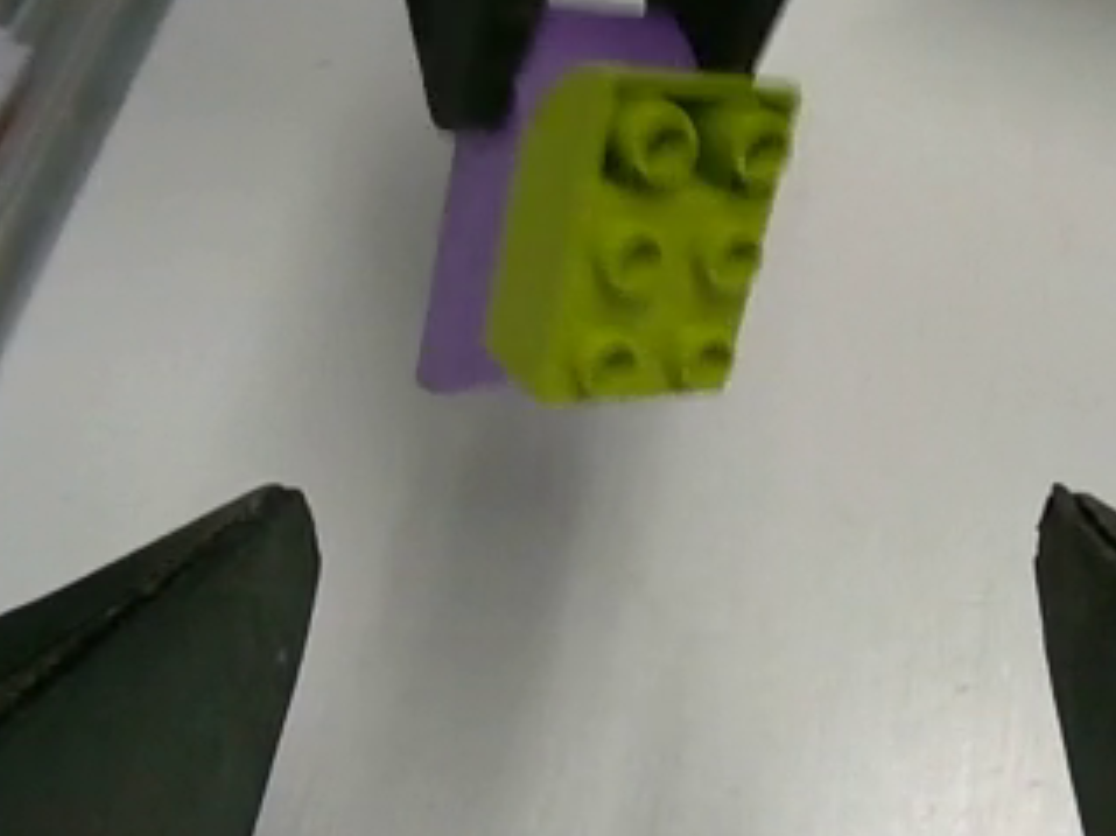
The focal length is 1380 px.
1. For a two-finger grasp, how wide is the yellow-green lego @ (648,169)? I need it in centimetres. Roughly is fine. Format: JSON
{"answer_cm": 4}
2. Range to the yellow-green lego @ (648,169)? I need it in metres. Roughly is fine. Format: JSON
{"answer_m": 0.18}
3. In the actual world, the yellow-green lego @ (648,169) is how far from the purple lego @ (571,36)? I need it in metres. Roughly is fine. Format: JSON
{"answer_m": 0.03}
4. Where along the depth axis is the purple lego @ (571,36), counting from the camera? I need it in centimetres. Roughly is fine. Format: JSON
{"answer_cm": 19}
